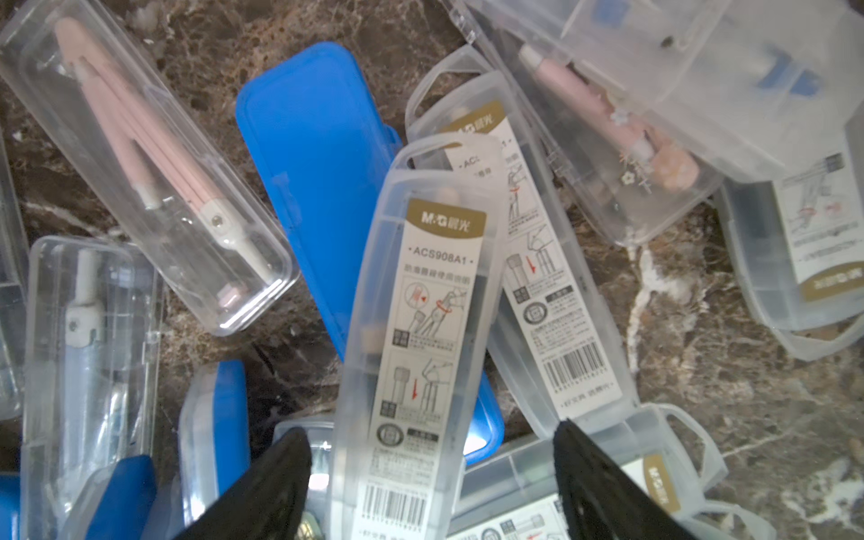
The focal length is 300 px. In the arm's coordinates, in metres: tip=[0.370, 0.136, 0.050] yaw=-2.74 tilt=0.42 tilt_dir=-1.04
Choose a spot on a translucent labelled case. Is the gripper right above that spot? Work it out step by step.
Translucent labelled case: pixel (109, 113)
Going straight down, the gripper lands at: (432, 433)
Error right in the image ≈ -0.131 m
Error up in the image ≈ 0.106 m
Image right, in the arm's axes = (cos(yaw), sin(yaw)) = (cos(-2.74), sin(-2.74)) = (-0.920, -0.391)
Image up, in the arm's axes = (-sin(yaw), cos(yaw)) = (0.391, -0.920)
Move = error right · image right + error up · image up = -0.131 · (-0.920, -0.391) + 0.106 · (0.391, -0.920) = (0.162, -0.046) m
New position = tip + move = (0.370, 0.136) + (0.162, -0.046) = (0.532, 0.090) m
Distance to move = √(0.162² + (-0.046)²) = 0.168 m
Lined up (within 0.02 m)? 0.168 ≥ 0.02, so no
